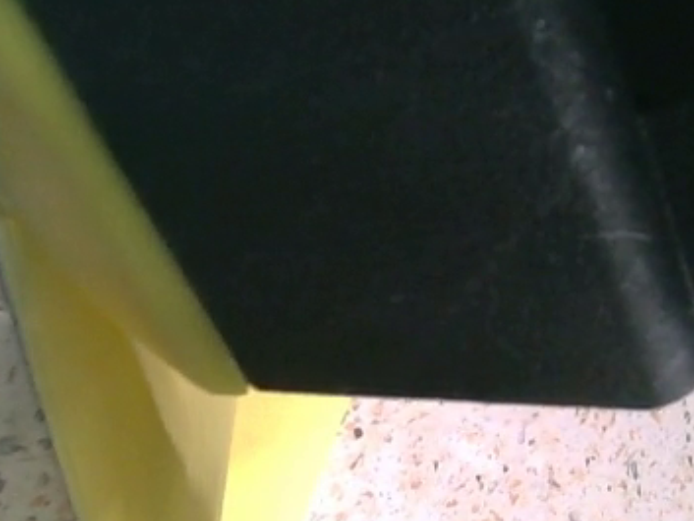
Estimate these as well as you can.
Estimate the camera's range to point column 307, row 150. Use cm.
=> 5.3
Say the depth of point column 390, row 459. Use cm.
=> 14.3
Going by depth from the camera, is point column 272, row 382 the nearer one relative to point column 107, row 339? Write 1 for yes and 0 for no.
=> 1
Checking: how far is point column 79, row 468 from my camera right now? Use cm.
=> 10.5
